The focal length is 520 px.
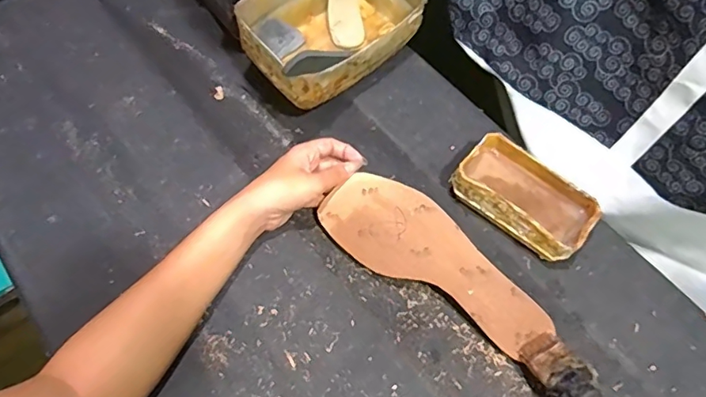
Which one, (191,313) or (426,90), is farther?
(426,90)

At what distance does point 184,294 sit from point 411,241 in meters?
0.202

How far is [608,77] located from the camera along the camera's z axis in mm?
561

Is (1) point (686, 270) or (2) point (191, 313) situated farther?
(1) point (686, 270)

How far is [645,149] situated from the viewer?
1.841 ft

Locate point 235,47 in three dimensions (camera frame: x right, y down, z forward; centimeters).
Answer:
(-13.8, -17.7, 60.6)

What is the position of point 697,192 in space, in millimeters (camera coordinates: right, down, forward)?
(358, -6, 537)

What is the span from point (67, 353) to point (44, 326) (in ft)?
0.252

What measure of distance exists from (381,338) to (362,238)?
9.2cm

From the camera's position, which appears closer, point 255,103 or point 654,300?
point 654,300

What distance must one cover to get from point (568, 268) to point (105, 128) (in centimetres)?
47.2

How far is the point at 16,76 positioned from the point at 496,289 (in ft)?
1.758

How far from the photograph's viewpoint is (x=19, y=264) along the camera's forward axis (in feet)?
1.499

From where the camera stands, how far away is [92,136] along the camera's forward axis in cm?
51.8

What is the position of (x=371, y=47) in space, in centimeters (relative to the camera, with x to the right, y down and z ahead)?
(1.8, -14.7, 50.3)

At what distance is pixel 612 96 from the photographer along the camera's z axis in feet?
1.866

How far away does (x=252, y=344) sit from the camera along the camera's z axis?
439mm

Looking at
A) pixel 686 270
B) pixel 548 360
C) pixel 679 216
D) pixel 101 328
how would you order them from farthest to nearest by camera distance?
pixel 686 270 > pixel 679 216 > pixel 548 360 > pixel 101 328

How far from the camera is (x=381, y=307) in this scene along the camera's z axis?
47.0 cm

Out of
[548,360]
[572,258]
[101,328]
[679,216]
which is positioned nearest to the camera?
[101,328]

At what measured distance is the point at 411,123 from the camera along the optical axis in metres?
0.549

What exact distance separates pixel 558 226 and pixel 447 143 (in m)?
0.137

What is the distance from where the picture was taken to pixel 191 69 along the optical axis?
1.903 ft
